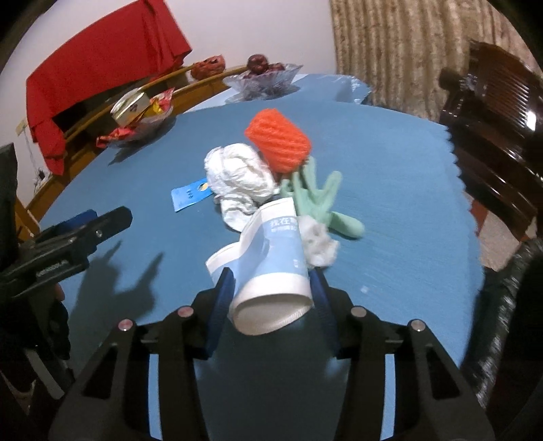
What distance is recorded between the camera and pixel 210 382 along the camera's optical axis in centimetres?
11.8

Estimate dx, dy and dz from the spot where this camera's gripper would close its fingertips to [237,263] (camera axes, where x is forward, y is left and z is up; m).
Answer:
(0.017, 0.026, 0.007)

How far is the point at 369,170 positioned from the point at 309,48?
221.5 centimetres

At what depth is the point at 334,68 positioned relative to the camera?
187.2 cm

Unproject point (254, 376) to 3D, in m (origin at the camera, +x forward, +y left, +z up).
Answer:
(0.119, 0.013, -0.111)

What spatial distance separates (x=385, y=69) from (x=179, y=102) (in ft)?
6.233

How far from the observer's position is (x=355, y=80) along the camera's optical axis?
73.3cm

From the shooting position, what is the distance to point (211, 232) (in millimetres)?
222

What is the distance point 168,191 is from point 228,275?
0.248 m

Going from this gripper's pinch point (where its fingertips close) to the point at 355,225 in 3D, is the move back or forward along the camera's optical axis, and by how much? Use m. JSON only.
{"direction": "forward", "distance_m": 0.045}

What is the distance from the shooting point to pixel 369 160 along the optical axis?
10.20 inches

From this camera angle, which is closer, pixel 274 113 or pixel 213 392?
pixel 213 392

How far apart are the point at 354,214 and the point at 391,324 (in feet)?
0.477

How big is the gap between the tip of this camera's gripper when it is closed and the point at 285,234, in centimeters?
3.0

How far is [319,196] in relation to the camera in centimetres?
18.9

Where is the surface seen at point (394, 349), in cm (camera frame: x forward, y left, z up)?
(6.2, -5.0, -5.2)

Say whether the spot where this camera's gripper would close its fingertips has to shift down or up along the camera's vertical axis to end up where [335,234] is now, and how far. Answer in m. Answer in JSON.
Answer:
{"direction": "up", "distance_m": 0.025}

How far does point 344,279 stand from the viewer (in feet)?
0.523

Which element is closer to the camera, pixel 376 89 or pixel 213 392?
pixel 213 392

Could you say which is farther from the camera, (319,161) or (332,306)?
(319,161)

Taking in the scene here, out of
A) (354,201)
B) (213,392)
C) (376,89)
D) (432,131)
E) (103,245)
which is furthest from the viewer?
(376,89)

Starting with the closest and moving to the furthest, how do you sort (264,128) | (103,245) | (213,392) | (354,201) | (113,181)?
(213,392), (264,128), (354,201), (103,245), (113,181)

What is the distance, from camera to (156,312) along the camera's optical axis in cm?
16.4

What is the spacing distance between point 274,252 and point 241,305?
0.120ft

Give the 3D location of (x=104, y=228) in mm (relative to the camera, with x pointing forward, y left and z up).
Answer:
(116, 123, -4)

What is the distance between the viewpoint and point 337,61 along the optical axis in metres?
1.809

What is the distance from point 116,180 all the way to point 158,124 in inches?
8.83
